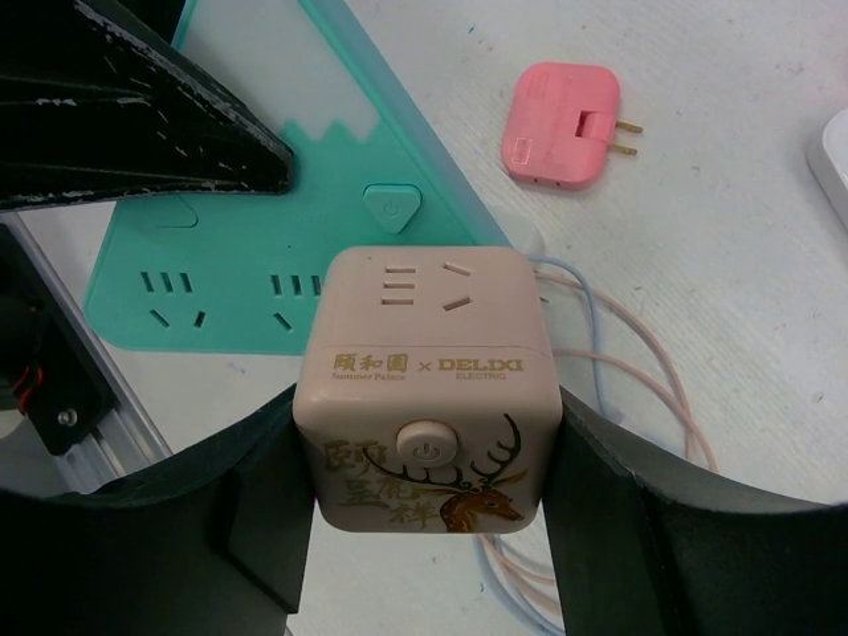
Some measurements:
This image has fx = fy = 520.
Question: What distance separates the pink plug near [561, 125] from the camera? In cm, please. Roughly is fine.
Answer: 28 centimeters

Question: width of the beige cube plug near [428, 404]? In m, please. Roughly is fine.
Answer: 0.05 meters

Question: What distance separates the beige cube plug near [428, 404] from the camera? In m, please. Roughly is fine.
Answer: 0.10 meters

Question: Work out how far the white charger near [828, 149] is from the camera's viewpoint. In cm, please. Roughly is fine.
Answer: 23 centimeters

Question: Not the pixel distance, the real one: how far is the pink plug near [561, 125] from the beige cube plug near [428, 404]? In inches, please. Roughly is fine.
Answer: 9 inches

